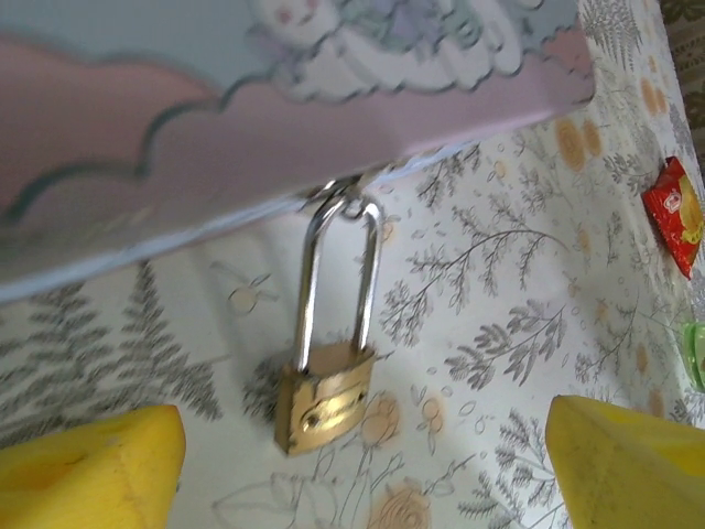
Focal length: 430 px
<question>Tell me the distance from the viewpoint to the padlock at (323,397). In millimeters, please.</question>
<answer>115 mm.</answer>
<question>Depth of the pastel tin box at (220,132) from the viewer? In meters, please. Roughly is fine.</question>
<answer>0.05 m.</answer>
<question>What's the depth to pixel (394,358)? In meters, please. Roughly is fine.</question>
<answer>0.16 m.</answer>
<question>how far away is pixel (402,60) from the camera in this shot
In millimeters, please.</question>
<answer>72 mm.</answer>
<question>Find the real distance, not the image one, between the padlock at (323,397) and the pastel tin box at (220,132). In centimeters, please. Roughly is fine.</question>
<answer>8 cm.</answer>
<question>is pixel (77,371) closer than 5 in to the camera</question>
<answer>Yes.</answer>
